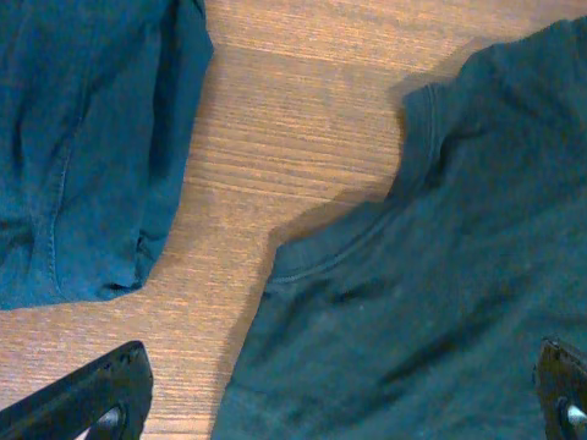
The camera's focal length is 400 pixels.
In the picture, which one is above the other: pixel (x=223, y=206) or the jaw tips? pixel (x=223, y=206)
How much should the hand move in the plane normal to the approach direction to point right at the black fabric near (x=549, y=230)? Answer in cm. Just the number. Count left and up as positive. (-14.4, -5.7)
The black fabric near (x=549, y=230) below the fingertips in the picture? no
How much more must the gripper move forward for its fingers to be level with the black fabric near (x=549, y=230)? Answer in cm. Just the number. 17.7
